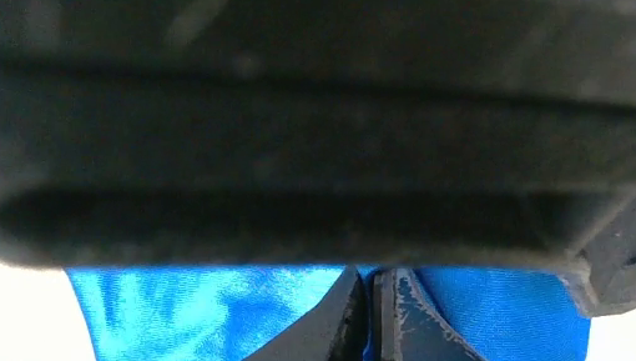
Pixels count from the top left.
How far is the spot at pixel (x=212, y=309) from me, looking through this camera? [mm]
184 mm
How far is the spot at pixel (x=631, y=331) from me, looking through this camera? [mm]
147 mm
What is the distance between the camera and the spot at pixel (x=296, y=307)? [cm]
17.2 cm
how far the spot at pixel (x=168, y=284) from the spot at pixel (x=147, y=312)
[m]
0.013 m
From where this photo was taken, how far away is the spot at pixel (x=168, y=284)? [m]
0.189 m
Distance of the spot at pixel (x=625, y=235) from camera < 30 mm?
no
